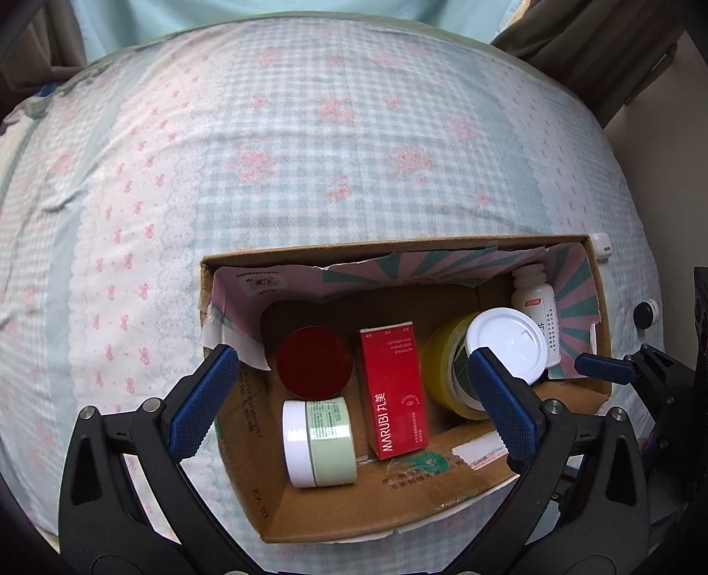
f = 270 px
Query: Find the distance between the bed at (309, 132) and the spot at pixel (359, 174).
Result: Straight line: 7.6 cm.
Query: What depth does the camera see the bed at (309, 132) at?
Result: 26.8 cm.
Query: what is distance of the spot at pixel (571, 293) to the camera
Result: Estimated at 21.3 cm.
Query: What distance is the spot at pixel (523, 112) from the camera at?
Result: The depth is 35.7 cm.
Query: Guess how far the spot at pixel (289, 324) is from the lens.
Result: Estimated at 21.4 cm.
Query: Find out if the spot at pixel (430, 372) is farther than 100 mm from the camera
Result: yes
